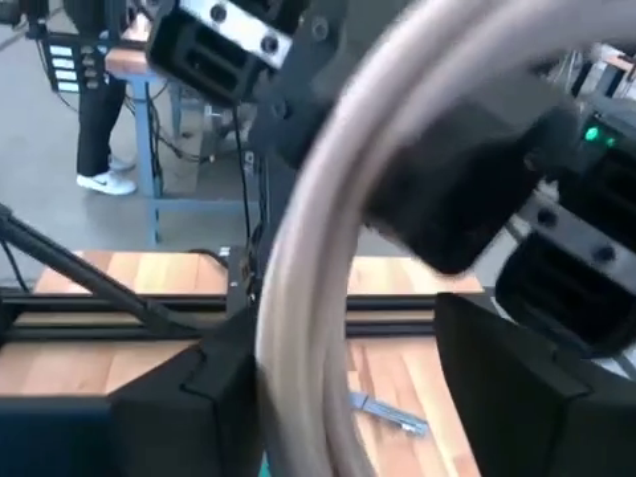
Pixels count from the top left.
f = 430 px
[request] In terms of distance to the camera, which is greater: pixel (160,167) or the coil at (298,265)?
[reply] Pixel (160,167) is deeper.
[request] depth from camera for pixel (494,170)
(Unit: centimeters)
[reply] Pixel (494,170) sits about 11.8 cm away.
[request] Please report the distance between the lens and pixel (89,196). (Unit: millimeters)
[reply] Roughly 2194 mm from the viewpoint.
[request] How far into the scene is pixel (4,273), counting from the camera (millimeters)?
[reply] 571 mm from the camera.
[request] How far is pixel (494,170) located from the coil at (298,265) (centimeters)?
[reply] 7.0 cm or so.
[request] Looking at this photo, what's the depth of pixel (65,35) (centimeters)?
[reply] Looks like 162.1 cm.
